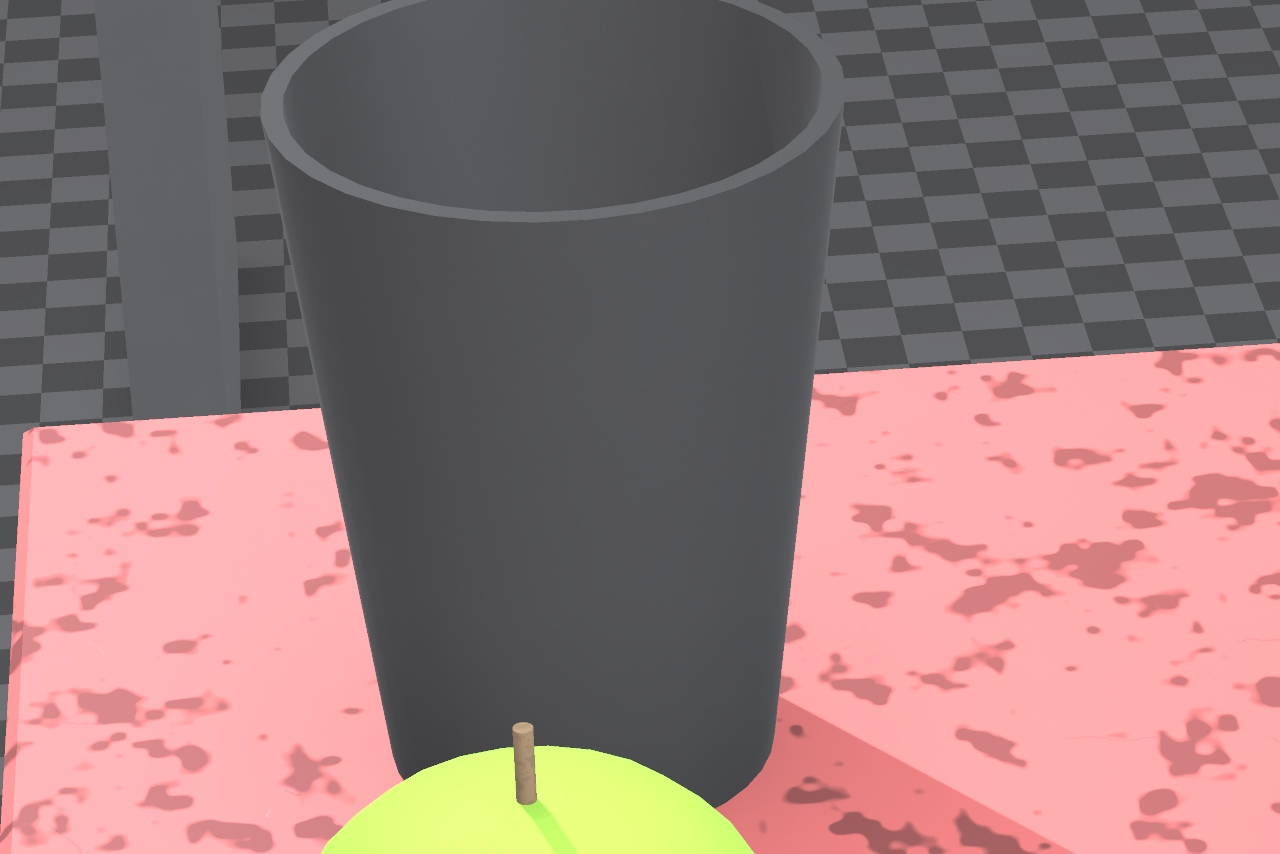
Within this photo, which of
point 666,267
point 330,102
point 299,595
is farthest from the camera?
point 299,595

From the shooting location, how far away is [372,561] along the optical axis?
70.7cm

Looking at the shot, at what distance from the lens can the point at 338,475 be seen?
27.85 inches

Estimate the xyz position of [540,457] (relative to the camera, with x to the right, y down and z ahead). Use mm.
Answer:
(-13, 4, 678)

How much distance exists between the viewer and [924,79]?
10.108ft

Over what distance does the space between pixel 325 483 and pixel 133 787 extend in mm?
90

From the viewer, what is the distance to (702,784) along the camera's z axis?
0.718 m

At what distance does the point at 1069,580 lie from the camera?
2.541 feet

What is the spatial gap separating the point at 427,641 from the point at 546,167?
0.074 meters

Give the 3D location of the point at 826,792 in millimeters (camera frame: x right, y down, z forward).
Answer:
(26, 52, 725)

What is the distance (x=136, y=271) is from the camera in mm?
2427

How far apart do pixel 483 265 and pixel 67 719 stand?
0.126 m

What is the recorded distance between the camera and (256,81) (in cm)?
311.1

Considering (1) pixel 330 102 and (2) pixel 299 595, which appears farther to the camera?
(2) pixel 299 595

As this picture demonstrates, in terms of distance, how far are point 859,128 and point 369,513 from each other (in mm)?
2337

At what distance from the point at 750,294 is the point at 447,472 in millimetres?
47

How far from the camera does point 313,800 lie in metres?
0.728

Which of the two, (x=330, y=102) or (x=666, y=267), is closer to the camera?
(x=666, y=267)

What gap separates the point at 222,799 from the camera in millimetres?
729

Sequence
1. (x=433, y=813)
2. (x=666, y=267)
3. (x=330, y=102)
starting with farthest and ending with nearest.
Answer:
(x=330, y=102)
(x=666, y=267)
(x=433, y=813)

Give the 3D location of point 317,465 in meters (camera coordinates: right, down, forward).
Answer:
(-0.051, 0.006, 0.814)

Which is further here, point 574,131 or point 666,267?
point 574,131

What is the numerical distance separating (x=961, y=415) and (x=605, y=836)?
22.4 cm
